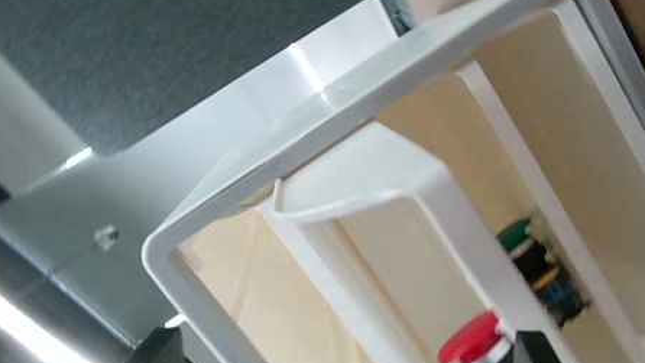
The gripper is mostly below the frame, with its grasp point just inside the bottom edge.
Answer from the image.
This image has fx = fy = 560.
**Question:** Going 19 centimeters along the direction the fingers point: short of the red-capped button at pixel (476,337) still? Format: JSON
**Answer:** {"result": false}

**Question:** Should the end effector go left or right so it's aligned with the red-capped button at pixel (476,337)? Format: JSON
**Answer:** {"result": "right"}

